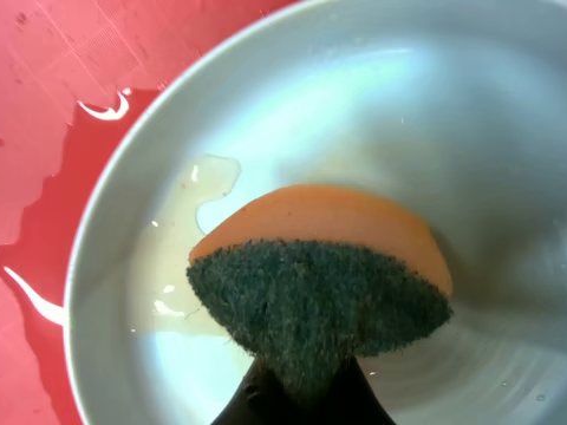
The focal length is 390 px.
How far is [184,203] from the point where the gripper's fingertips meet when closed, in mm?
52

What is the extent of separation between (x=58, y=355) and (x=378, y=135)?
12.1 cm

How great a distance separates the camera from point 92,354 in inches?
4.68

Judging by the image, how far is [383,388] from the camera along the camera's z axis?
12.4cm

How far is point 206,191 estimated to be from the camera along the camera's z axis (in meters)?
0.110

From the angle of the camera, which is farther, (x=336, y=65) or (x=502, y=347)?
(x=502, y=347)

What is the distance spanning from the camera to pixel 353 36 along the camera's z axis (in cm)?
9.9

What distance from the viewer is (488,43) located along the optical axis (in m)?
0.099

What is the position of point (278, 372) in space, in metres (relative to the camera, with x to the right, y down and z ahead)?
(-0.001, 0.029, 0.070)

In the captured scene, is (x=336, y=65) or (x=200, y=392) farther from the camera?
(x=200, y=392)

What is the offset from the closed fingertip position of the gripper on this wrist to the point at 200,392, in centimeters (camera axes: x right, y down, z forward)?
(-3.2, 2.4, 3.0)

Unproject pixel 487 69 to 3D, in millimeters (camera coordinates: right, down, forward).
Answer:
(56, -39, 101)

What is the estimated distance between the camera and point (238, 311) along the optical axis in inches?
3.17

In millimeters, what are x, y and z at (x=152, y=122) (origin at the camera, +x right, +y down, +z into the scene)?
(-35, -24, 106)

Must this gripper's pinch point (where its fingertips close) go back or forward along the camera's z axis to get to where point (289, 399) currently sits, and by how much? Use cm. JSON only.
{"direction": "back", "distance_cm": 3.3}

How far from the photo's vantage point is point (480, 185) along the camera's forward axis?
11.0cm

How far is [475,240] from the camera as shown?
0.114m

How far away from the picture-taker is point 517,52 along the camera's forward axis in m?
0.100

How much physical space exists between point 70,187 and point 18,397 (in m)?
0.075

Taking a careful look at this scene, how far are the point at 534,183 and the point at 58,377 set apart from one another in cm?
16.2

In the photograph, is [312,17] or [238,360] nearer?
[312,17]

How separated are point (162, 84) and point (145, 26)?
0.049 ft

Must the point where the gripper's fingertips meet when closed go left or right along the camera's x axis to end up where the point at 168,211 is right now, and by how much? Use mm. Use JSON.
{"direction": "left", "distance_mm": 38}

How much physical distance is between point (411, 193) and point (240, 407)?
0.076 m

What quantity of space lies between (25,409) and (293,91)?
5.29 inches
